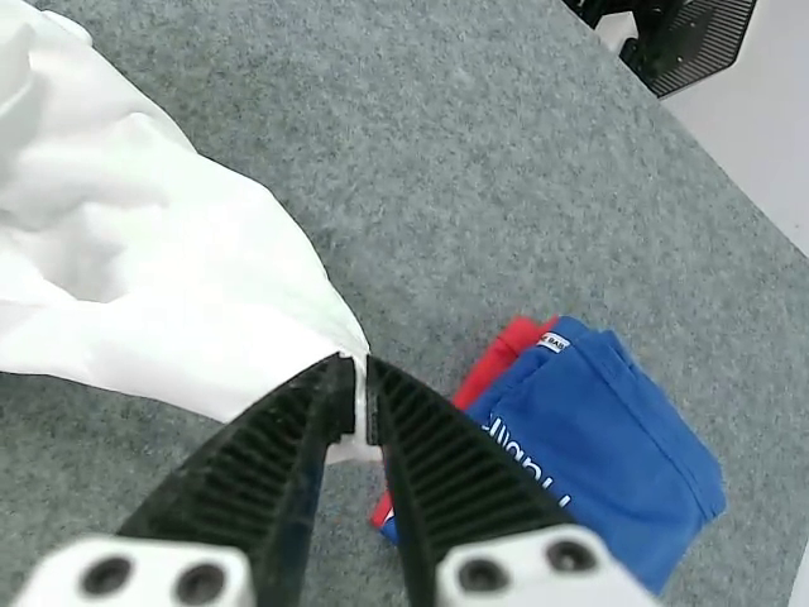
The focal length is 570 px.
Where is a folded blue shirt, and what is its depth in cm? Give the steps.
Location: (607, 443)
Opposite edges: (498, 335), (702, 528)
Size in the image = √((702 − 498)² + (528 − 335)²) = 281 px
True size ≈ 17.9 cm
Distance from the camera = focal length × true size ÷ size in the image = 570 × 17.9 ÷ 281 = 36.3 cm
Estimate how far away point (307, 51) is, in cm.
35.5
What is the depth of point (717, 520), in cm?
46.6
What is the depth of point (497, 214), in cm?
40.1
